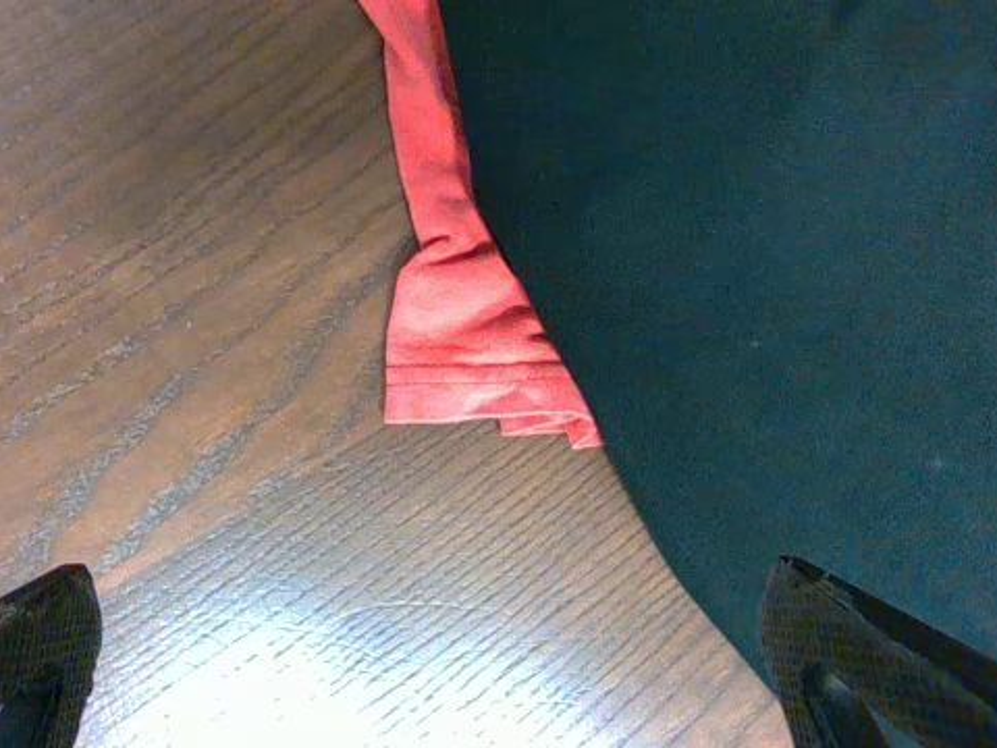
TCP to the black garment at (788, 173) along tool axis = 17.6 cm
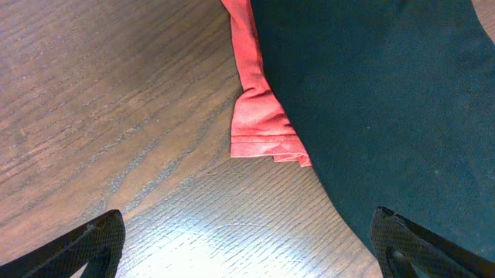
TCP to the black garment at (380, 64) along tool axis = 17.6 cm
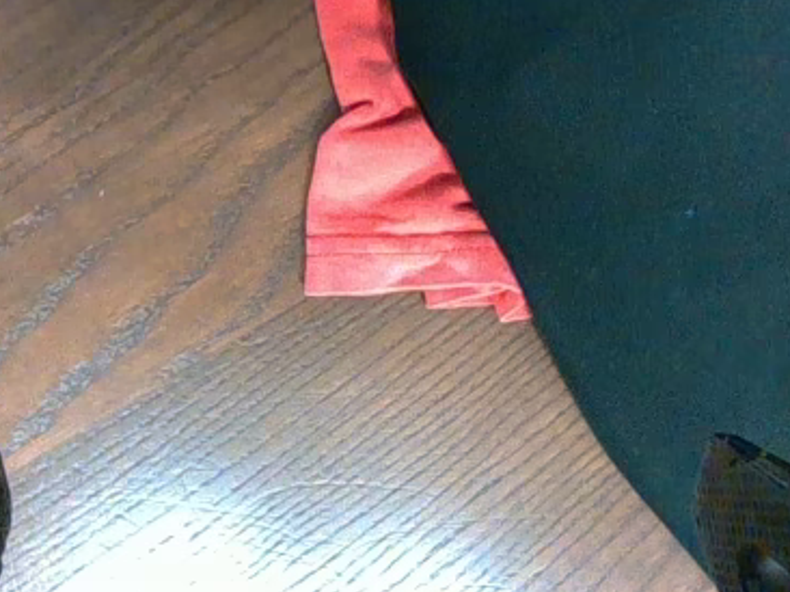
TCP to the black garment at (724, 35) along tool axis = 17.6 cm
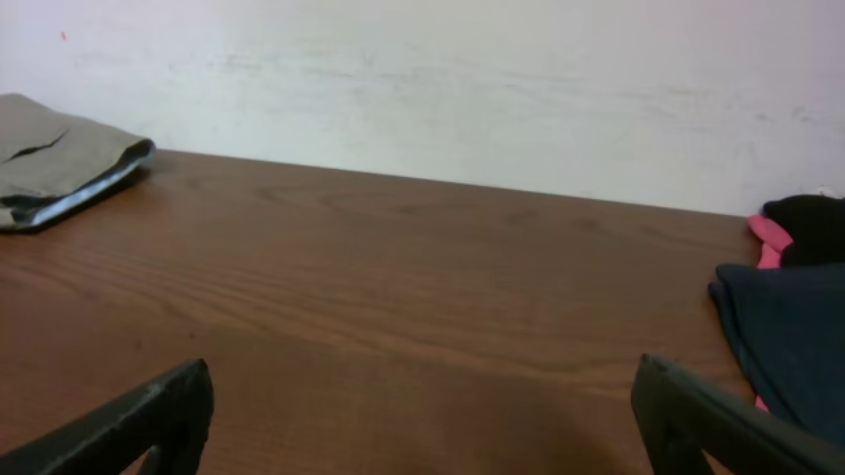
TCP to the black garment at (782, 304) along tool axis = 24.6 cm
